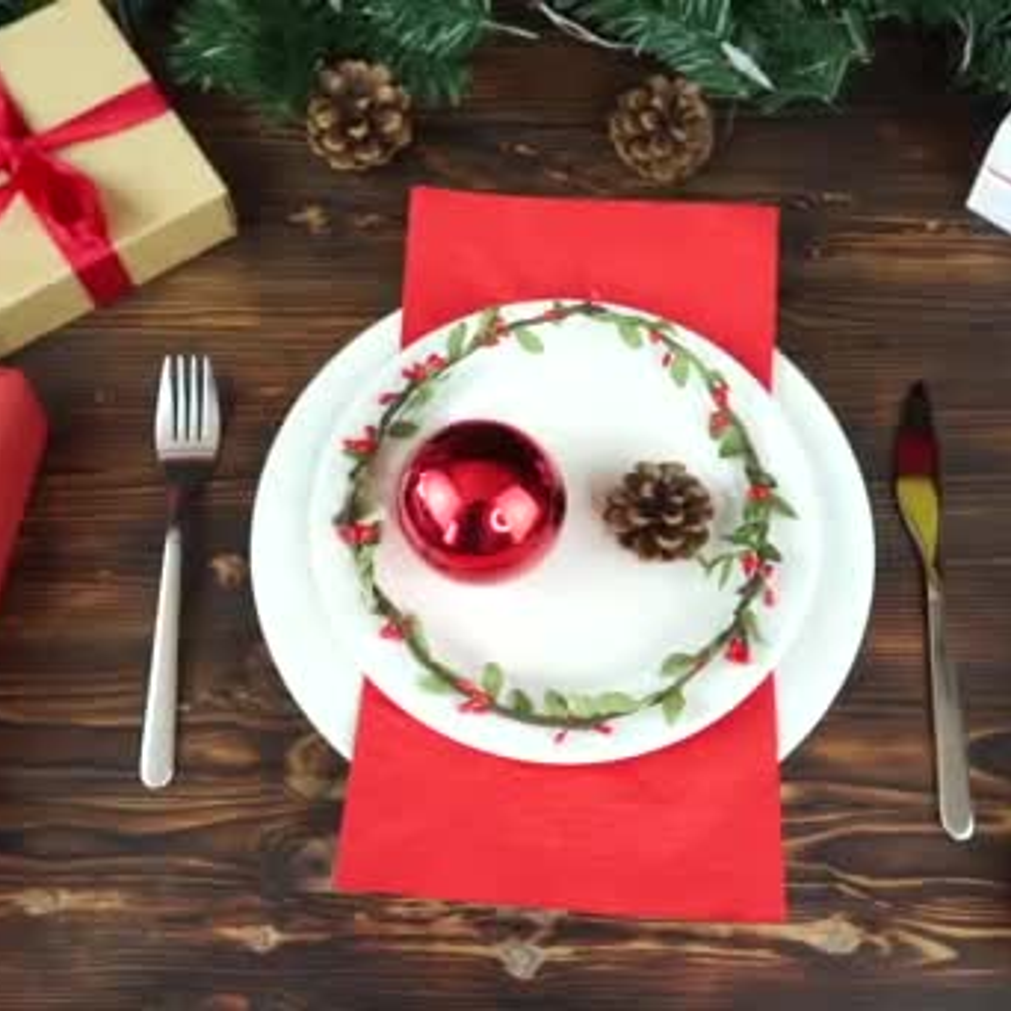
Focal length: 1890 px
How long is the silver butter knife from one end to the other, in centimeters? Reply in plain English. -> around 20.1 centimetres
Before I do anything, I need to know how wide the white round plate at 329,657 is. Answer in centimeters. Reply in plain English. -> Close to 26.8 centimetres.
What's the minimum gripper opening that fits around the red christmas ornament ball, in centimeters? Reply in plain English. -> About 6.9 centimetres across.
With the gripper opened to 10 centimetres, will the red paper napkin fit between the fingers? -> no
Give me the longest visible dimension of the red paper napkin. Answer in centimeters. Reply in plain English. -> 29.7 centimetres or so.
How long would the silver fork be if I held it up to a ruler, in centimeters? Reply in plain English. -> Somewhere around 19.6 centimetres.
